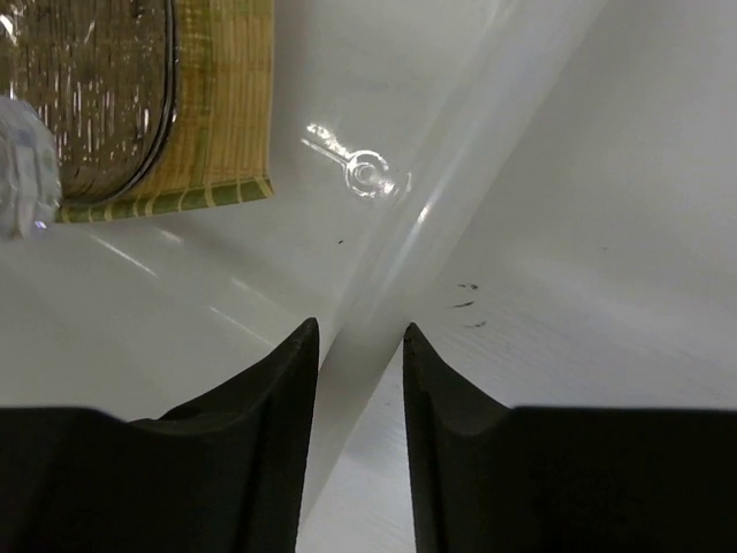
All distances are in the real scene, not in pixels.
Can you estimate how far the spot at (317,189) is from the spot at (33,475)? About 23.4 cm, straight-line.
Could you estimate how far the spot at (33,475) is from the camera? I'd say 3.1 cm.
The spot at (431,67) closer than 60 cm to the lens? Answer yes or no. yes
